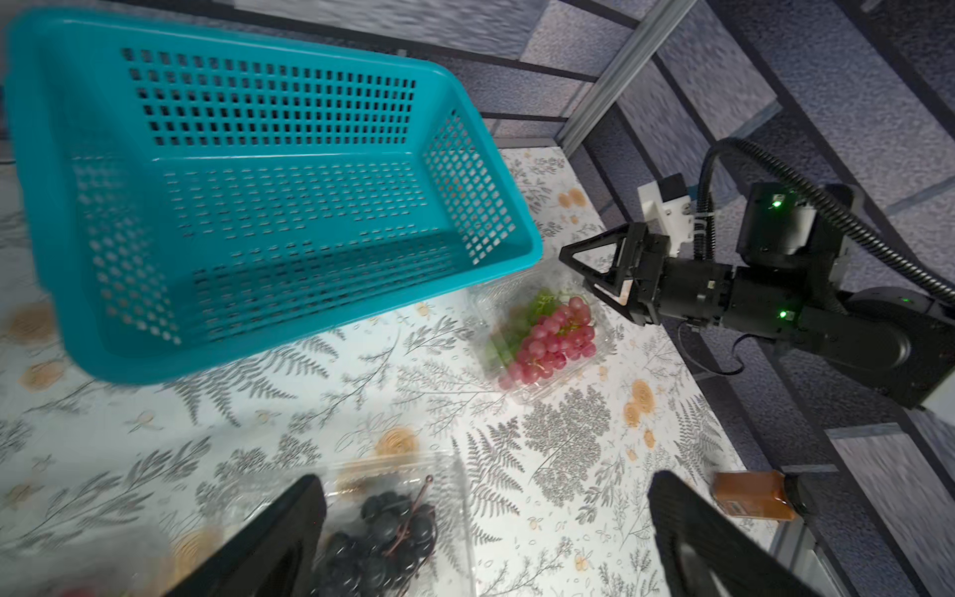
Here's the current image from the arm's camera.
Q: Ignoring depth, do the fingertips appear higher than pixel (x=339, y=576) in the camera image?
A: Yes.
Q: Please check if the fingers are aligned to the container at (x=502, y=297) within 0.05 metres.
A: No.
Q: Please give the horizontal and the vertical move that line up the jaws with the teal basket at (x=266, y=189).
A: Left by 0.226 metres, then up by 0.023 metres.
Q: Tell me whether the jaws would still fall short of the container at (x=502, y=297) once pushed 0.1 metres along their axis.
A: Yes.
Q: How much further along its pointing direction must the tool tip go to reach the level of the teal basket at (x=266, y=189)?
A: 0.300 metres.
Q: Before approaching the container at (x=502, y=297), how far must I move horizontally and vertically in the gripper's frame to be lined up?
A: Right by 0.027 metres, then down by 0.114 metres.
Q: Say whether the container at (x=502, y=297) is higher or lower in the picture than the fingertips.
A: Higher.
